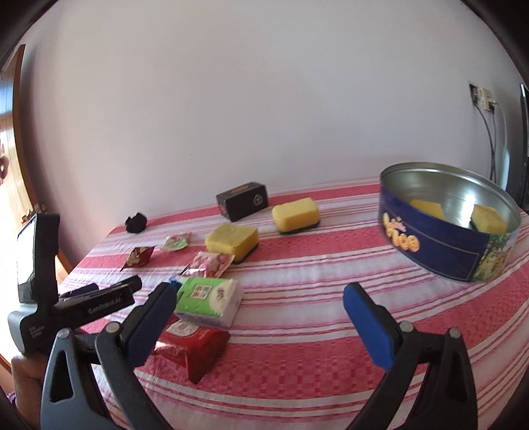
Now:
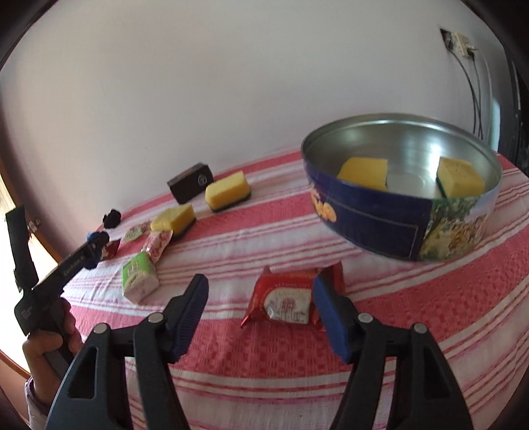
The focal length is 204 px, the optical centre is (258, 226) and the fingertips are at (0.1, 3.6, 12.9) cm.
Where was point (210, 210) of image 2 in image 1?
[275, 232]
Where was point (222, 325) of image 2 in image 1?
[336, 345]
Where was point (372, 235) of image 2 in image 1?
[445, 261]
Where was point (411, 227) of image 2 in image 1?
[474, 254]
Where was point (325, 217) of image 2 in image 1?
[405, 247]
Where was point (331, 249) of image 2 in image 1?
[412, 274]
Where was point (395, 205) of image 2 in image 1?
[465, 236]
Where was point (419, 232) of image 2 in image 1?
[478, 258]
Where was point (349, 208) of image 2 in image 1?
[432, 238]
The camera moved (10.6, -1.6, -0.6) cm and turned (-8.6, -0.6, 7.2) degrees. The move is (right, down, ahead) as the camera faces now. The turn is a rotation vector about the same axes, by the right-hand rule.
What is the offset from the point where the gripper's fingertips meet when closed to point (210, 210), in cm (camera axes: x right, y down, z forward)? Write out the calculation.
Same point in image 1: (275, 232)
Lens distortion: small
Without the rotation = (275, 232) rotated by (8.6, 0.6, -7.2) degrees = (276, 199)
Parallax in x = 276 − 210 = 66 px
Pixels from centre = 276 − 258 = 18 px
Depth = (focal length × move right − pixels from centre × move ahead) / parallax = (204 × 10.6 − 18 × (-0.6)) / 66 = (2162.4 − (-10.8)) / 66 = 2173.2 / 66 = 32.9 cm
Right of the camera ≈ -8.0 cm
Down from the camera ≈ -2.5 cm
From the fingertips = (right, down, depth) − fingertips = (-8.0, -2.5, 32.9) − (0.1, 3.6, 12.9) = (-8.1, -6.1, 20.0) cm
If I closed now, would that point be between the fingertips? no
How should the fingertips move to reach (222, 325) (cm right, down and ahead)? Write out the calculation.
Same point in image 1: (336, 345)
Lens distortion: too large to triangulate
Estimated depth ≈ 15.6 cm
Right of the camera ≈ -3.1 cm
Down from the camera ≈ 8.4 cm
From the fingertips = (right, down, depth) − fingertips = (-3.1, 8.4, 15.6) − (0.1, 3.6, 12.9) = (-3.2, 4.8, 2.7) cm
If I closed now, would that point be between the fingertips? no
